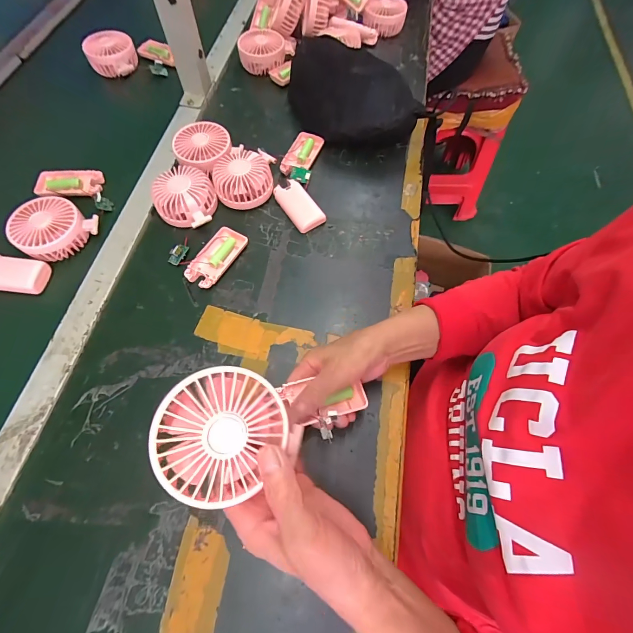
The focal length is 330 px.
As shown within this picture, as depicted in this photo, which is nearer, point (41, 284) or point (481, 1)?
point (41, 284)

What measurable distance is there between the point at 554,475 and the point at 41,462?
0.472m

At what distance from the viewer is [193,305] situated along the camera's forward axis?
0.435 m

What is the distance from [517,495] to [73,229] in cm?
56.1

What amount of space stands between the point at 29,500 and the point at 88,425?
82mm

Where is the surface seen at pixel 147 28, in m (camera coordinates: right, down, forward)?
(-0.334, -0.570, 0.651)

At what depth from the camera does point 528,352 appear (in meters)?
0.265

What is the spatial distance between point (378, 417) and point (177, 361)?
25.1 cm

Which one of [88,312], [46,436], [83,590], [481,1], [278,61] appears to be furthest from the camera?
[481,1]

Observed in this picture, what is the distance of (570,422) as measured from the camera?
20.9 cm

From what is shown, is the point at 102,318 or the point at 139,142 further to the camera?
the point at 139,142

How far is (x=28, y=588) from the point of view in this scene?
30.7 centimetres

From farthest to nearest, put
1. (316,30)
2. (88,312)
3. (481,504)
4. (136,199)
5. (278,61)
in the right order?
(316,30) > (278,61) > (136,199) > (88,312) > (481,504)

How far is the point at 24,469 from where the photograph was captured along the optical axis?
1.139ft

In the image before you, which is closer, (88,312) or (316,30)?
(88,312)

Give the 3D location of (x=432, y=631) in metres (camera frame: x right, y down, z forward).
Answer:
(0.082, 0.221, 0.231)

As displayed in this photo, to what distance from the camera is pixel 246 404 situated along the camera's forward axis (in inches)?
8.92

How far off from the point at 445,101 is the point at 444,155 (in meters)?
0.602

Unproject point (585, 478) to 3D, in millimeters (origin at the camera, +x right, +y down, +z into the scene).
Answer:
(161, 97, 197)

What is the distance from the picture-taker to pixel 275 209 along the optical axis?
50.6 cm

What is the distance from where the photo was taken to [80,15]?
0.628 meters

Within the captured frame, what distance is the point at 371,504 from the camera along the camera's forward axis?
33.8 centimetres

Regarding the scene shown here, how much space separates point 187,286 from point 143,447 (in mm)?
202
